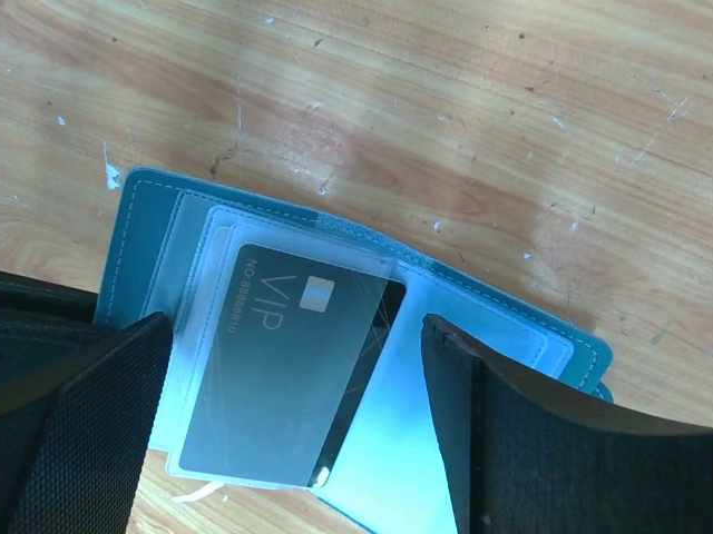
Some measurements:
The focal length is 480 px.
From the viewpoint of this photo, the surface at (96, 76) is 16 centimetres away.
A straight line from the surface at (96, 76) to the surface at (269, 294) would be 10 centimetres long.
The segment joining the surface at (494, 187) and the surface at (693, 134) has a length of 5 centimetres.
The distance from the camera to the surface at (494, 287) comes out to 16 centimetres.
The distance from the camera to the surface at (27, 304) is 12 centimetres.
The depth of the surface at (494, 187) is 15 centimetres.
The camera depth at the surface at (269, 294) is 14 centimetres.
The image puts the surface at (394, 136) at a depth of 15 centimetres.
